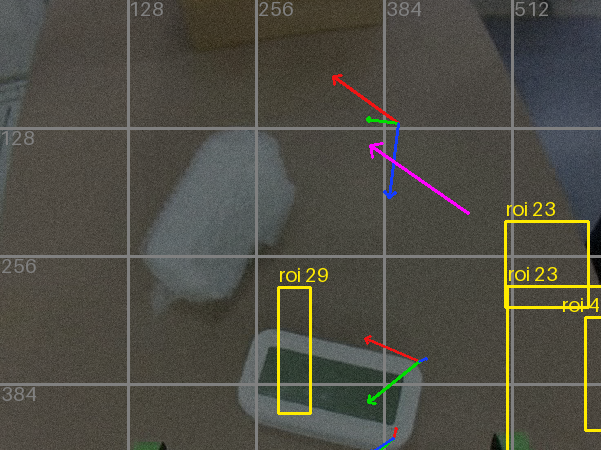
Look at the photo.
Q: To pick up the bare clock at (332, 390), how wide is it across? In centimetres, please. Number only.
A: 7.3
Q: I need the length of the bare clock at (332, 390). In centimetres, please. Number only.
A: 13.5
